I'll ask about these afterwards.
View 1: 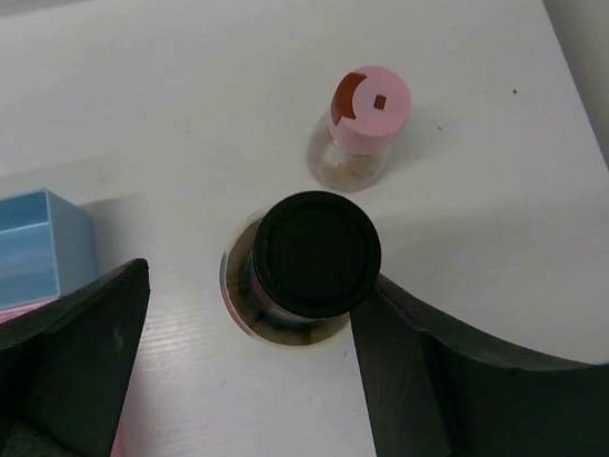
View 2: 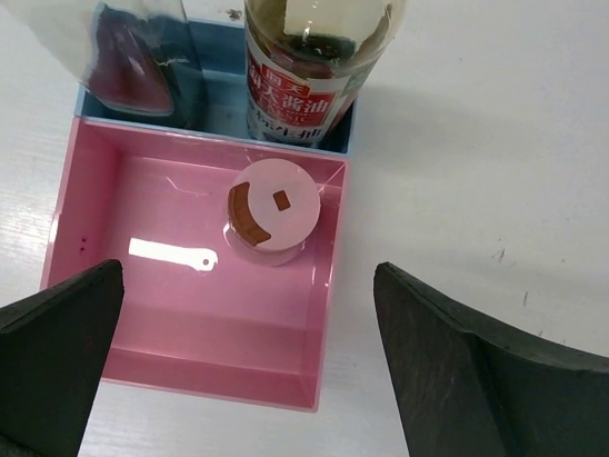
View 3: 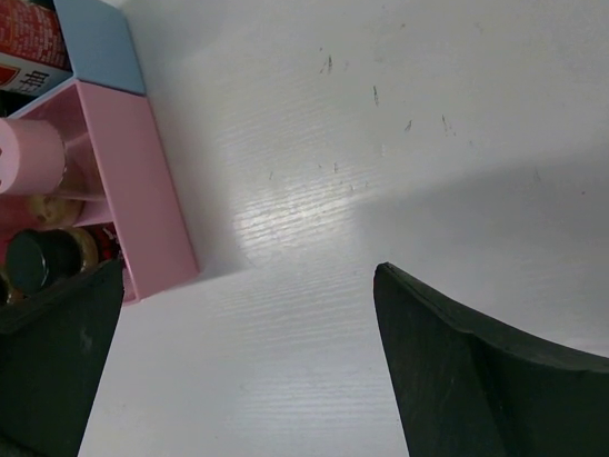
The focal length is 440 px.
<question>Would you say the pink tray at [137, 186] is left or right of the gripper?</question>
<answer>Left</answer>
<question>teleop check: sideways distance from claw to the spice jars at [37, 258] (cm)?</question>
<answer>12.7 cm to the left</answer>
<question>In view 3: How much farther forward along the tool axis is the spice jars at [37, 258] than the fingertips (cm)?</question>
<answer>6.2 cm</answer>
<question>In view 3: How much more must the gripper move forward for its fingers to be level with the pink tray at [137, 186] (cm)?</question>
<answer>12.7 cm</answer>
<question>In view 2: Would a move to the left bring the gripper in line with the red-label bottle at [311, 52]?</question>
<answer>No</answer>
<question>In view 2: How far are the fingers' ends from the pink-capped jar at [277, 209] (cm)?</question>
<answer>7.4 cm</answer>
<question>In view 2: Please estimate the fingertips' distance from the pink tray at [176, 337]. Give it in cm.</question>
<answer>18.9 cm</answer>
